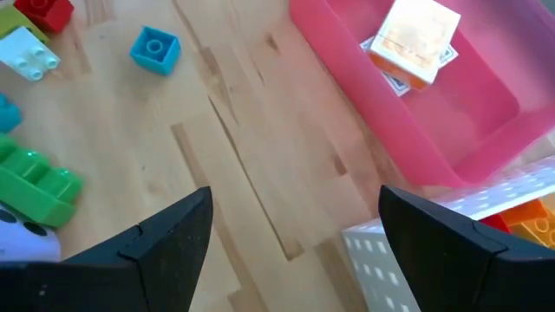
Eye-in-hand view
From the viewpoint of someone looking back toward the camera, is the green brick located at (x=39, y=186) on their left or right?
Right
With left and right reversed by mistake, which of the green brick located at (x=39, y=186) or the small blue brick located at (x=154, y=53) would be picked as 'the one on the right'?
The green brick
